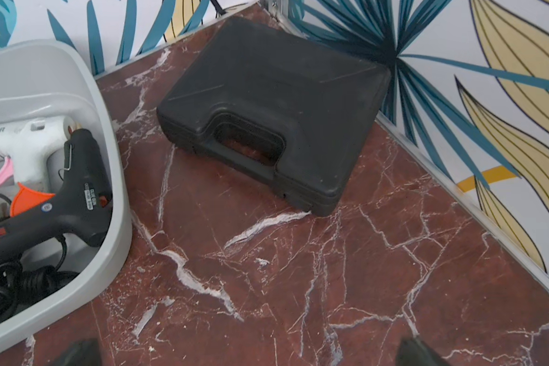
Which way, right or left, would I slide the gripper in a photo edit to move it away from the black glue gun?
Answer: right
Suppose a robot must pull the black glue gun, not push it, so it lines up with the image centre. Which side of the black glue gun should the gripper hold, left or right?
Answer: right
